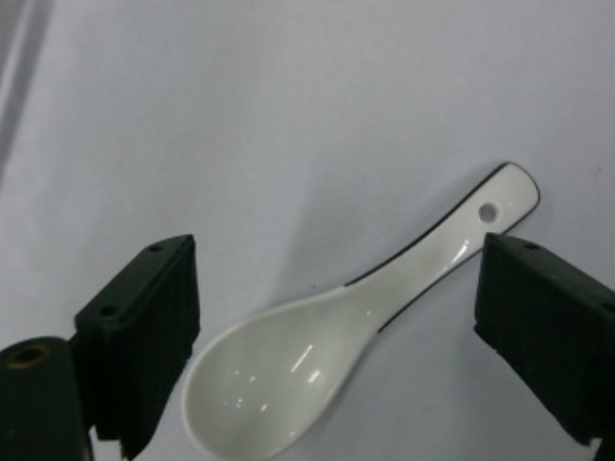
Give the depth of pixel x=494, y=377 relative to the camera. roughly 0.138m
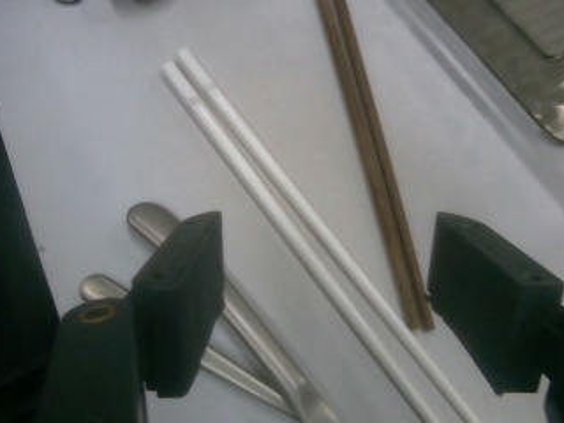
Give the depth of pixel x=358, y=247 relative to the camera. roughly 0.182m
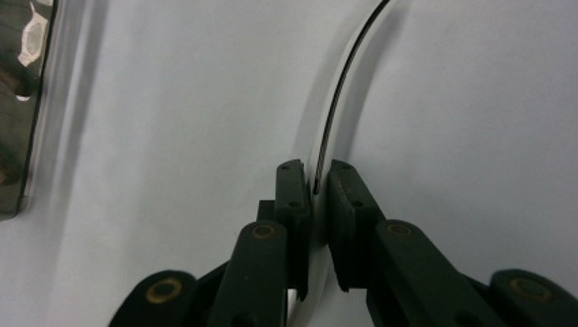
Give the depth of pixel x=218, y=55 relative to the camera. roughly 0.118m
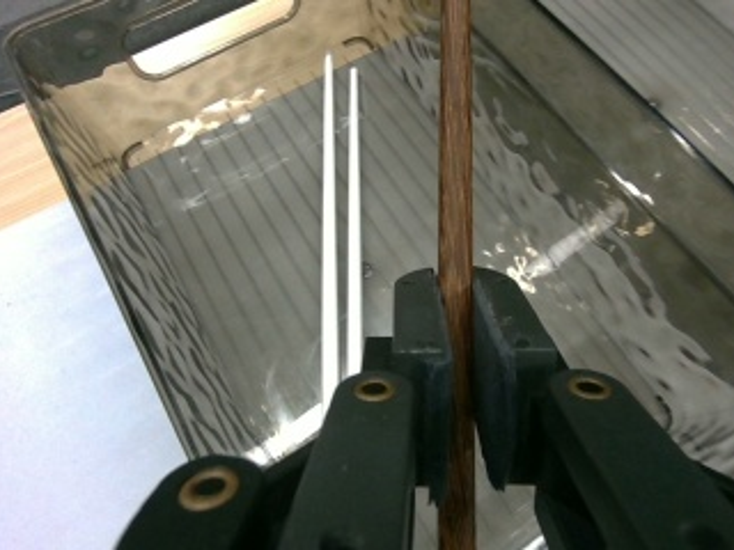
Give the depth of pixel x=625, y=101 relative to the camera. roughly 0.170m
